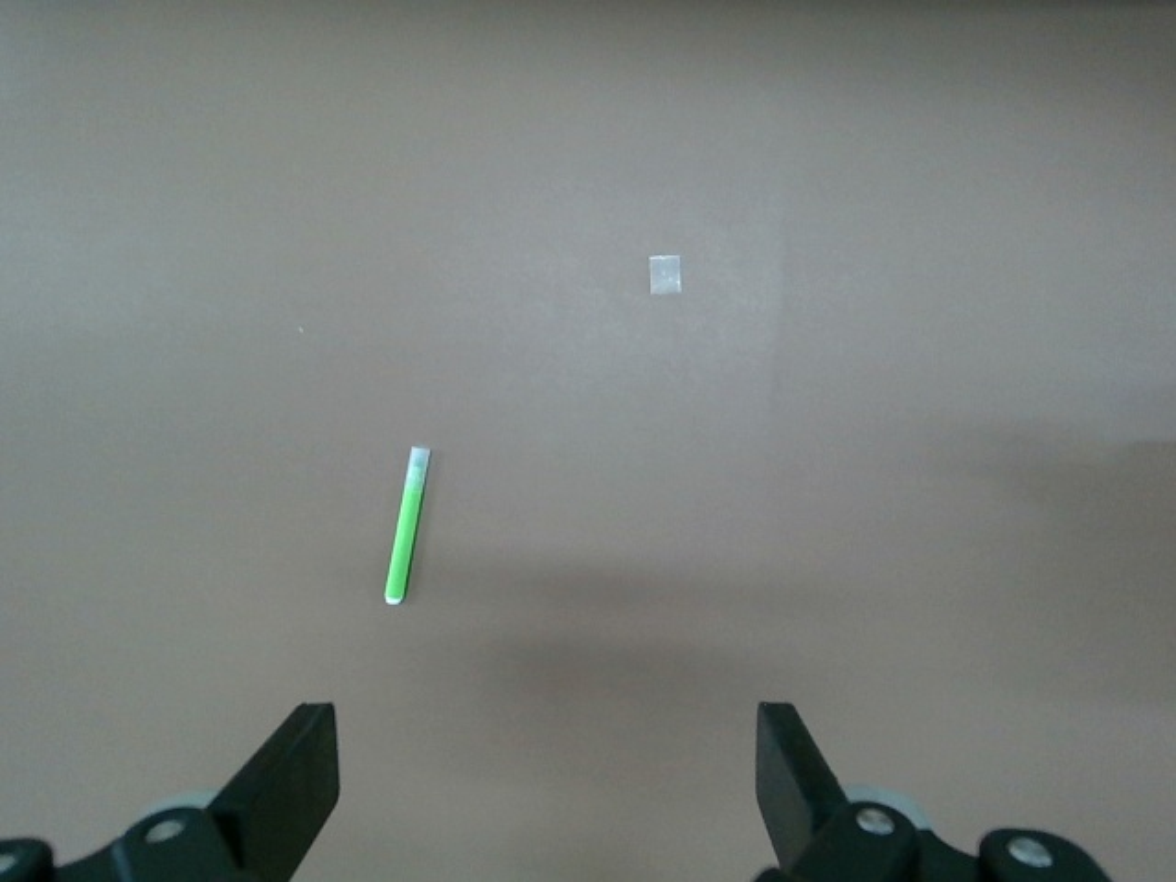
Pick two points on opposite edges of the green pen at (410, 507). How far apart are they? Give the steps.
Real span ≈ 13.1 cm
Edge pixels: (393, 604), (422, 447)
Span in pixels = √((422 − 393)² + (604 − 447)²) = 160 px
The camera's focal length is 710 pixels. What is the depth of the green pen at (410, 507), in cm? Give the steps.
Depth = focal length × real span / span in pixels = 710 × 13.1 / 160 = 58.1 cm
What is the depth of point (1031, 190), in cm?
53.2
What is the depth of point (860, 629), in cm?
57.0
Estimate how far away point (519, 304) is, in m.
0.56
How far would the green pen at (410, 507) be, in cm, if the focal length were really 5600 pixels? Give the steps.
Depth = focal length × real span / span in pixels = 5600 × 13.1 / 160 = 458.5 cm
